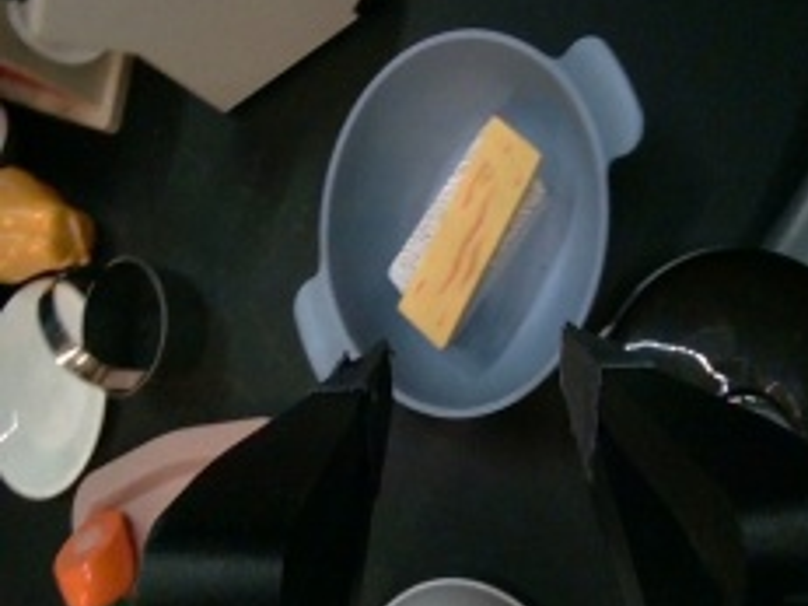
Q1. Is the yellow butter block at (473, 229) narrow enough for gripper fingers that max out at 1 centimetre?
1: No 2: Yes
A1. 1

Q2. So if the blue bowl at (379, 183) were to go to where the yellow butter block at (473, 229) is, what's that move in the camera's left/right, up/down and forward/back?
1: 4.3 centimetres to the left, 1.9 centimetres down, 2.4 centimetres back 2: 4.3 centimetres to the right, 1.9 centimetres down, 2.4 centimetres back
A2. 2

